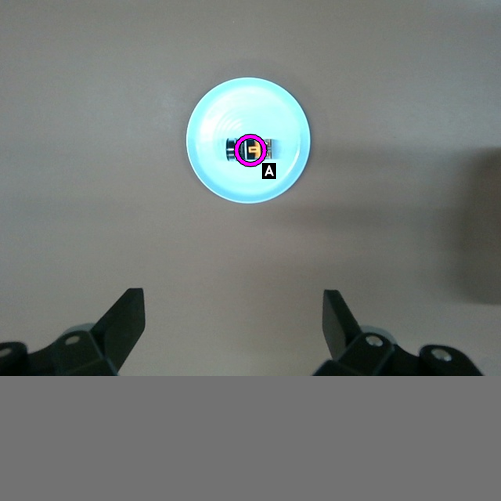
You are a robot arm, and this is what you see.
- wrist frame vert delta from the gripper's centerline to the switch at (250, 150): up by 10 cm
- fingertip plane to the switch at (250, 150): 28 cm
